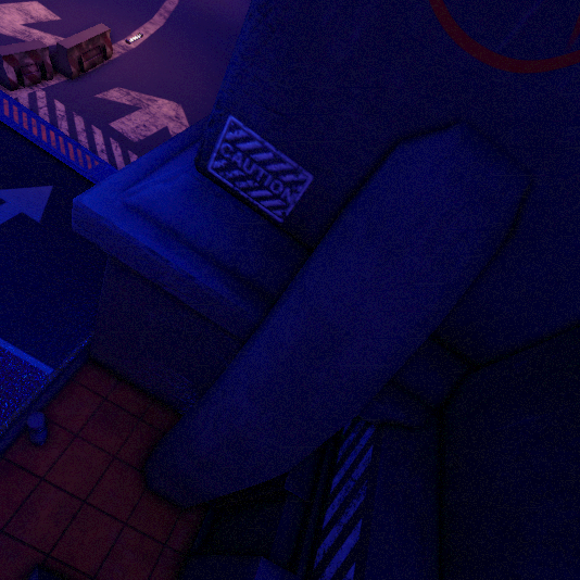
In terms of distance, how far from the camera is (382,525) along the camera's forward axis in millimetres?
3178

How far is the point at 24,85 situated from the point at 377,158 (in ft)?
36.1

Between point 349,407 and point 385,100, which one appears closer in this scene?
point 385,100

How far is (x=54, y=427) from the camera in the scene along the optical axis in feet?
17.4

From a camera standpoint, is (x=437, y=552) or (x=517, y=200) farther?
(x=437, y=552)

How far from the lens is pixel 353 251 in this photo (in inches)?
106

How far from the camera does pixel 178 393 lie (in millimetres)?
5843

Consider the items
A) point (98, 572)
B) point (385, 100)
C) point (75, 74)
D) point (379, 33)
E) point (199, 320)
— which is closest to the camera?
point (379, 33)

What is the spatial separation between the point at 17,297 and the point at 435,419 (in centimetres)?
722

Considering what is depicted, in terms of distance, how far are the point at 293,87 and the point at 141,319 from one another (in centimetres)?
348

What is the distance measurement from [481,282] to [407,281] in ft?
3.41

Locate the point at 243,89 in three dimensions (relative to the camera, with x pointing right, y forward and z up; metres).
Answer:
(-0.38, 2.83, 1.61)

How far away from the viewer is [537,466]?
8.94 ft

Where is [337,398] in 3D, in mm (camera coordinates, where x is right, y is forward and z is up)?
(395, 2938, -920)

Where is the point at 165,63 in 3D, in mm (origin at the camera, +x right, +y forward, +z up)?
(-4849, 13535, 8758)

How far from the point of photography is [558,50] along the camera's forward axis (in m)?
2.18

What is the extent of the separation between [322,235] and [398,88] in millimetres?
1366

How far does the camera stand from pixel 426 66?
2407mm

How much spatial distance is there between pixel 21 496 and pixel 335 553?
446cm

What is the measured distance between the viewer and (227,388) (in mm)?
3237

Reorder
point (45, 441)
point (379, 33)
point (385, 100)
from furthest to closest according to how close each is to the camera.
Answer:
point (45, 441) → point (385, 100) → point (379, 33)

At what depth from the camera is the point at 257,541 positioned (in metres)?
3.99
